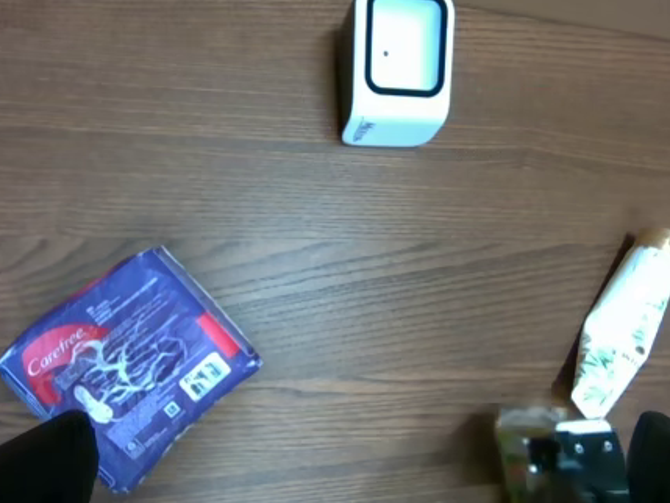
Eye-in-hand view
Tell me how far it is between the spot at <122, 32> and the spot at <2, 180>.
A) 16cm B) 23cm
A
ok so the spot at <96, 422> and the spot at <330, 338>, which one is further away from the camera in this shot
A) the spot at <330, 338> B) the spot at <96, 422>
A
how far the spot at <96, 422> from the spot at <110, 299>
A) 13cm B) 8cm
B
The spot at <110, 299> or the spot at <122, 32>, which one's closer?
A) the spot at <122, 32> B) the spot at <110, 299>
B
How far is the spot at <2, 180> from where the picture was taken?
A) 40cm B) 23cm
A
